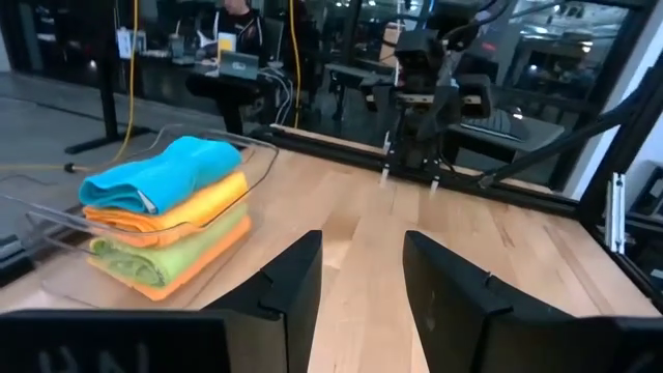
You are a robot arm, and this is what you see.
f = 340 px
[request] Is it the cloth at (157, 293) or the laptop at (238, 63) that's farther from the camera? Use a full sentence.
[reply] In this photo, of the cloth at (157, 293) and the laptop at (238, 63), the more distant one is the laptop.
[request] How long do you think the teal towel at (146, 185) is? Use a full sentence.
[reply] Measured along its longest side, the teal towel at (146, 185) is about 6.2 inches.
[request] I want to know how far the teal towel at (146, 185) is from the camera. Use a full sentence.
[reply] The scene depth at the teal towel at (146, 185) is 11.5 inches.
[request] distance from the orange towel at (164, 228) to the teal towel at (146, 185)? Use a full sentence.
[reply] The orange towel at (164, 228) and the teal towel at (146, 185) sit about 1.6 inches from each other.
